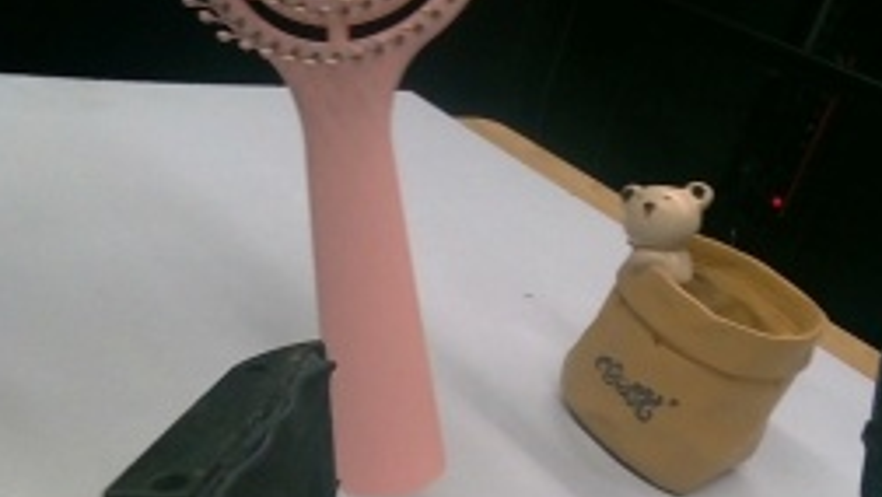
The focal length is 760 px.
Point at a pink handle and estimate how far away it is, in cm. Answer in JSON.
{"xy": [390, 432], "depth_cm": 19.5}
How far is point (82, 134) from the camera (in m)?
0.408
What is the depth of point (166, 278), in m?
0.318
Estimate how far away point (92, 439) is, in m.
0.235
